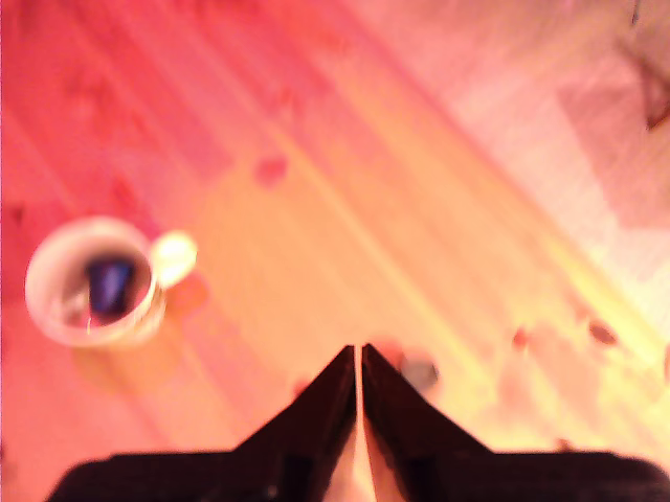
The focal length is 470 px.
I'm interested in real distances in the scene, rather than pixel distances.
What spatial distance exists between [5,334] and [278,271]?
220 millimetres

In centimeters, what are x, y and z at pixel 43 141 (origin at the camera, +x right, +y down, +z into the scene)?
(-26.9, -10.3, 43.3)

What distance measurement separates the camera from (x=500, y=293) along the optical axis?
1.488 feet

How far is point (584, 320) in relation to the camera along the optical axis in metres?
0.457

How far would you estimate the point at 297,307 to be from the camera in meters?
0.418

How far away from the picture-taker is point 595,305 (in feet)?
1.521

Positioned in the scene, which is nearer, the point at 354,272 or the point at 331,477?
the point at 331,477

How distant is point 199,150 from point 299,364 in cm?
22.6

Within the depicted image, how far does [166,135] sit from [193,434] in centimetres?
27.4

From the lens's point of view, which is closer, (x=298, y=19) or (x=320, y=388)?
(x=320, y=388)

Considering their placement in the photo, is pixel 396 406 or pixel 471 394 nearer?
pixel 396 406

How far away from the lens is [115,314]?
366mm

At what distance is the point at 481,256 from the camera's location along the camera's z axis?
18.26 inches

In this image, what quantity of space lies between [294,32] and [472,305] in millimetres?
350

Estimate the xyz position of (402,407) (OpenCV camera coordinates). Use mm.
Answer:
(12, 30, 91)

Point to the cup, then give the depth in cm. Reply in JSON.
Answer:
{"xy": [94, 279], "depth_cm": 35.9}

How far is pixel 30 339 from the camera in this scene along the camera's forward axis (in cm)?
37.5

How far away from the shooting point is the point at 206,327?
40.0cm
